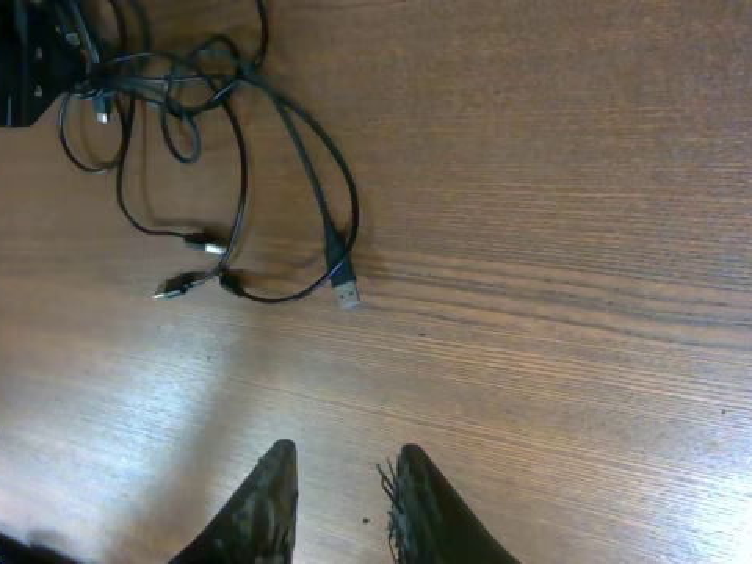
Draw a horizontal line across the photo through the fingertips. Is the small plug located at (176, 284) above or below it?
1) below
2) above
2
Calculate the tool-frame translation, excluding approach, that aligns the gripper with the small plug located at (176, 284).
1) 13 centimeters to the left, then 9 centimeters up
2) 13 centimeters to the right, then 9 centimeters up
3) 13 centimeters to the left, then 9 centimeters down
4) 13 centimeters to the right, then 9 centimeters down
3
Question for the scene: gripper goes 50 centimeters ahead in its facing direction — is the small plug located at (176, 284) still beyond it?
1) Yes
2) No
2
